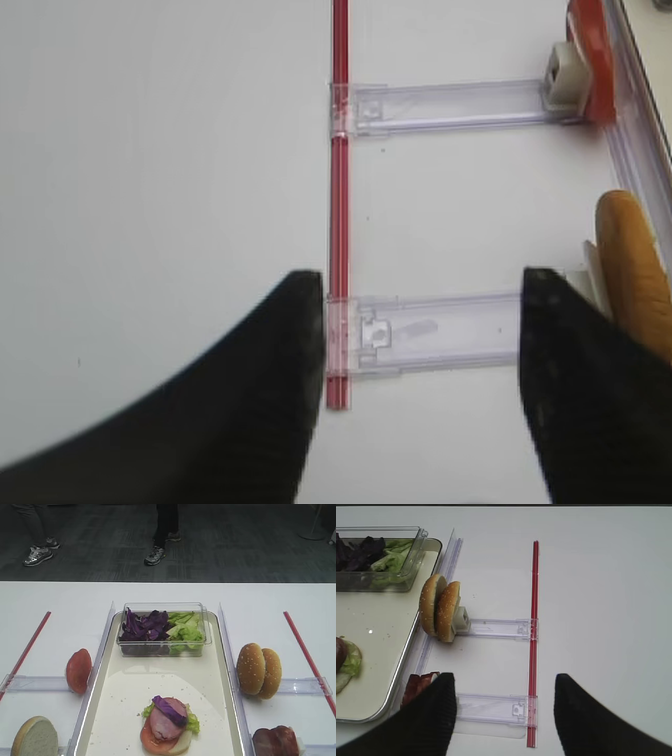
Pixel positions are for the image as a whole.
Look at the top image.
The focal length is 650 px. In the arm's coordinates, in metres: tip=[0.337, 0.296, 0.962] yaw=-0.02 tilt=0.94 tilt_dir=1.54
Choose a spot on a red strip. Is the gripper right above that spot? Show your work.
Red strip: pixel (338, 131)
Where the gripper would land: (409, 470)
Gap right in the picture ≈ -0.042 m
Gap up in the picture ≈ 0.188 m
Picture right, in the arm's axes = (cos(yaw), sin(yaw)) = (cos(-0.02), sin(-0.02)) = (1.000, -0.020)
Picture up, in the arm's axes = (-sin(yaw), cos(yaw)) = (0.020, 1.000)
Move = gap right × picture right + gap up × picture up = -0.042 × (1.000, -0.020) + 0.188 × (0.020, 1.000) = (-0.038, 0.189) m
Target = tip + move = (0.337, 0.296) + (-0.038, 0.189) = (0.299, 0.485) m
Distance to move = √((-0.038)² + 0.189²) = 0.193 m
Lined up (within 0.02 m)? 0.193 ≥ 0.02, so no
